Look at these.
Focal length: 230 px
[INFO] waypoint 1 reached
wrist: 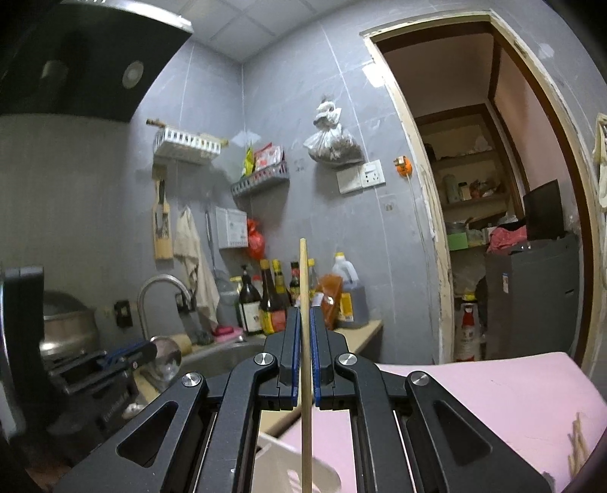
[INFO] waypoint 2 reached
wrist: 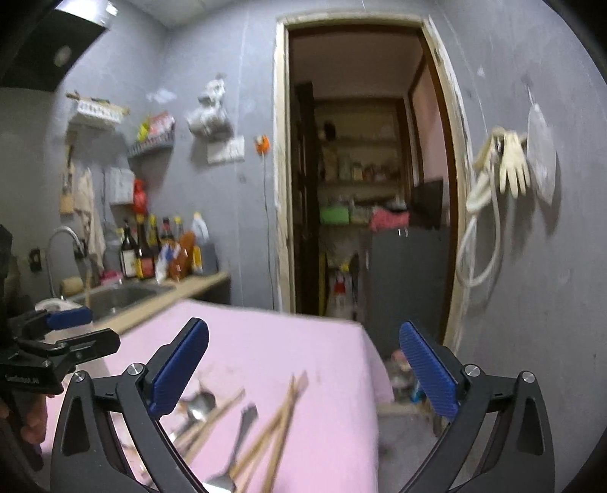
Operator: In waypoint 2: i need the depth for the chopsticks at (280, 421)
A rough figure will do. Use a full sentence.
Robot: The camera sees the chopsticks at (280, 421) at a depth of 215 mm.
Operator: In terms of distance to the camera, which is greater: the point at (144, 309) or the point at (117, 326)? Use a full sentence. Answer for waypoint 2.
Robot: Between the point at (144, 309) and the point at (117, 326), the more distant from the lens is the point at (144, 309).
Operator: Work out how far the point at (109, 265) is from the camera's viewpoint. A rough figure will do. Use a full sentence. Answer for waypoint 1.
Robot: The point at (109, 265) lies at roughly 521 mm from the camera.
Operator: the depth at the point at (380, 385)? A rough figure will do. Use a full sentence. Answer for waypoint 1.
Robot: The photo places the point at (380, 385) at a depth of 66 mm.
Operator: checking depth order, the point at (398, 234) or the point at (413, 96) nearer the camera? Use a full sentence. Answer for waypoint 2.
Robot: When the point at (398, 234) and the point at (413, 96) are compared by distance to the camera, the closer is the point at (398, 234).
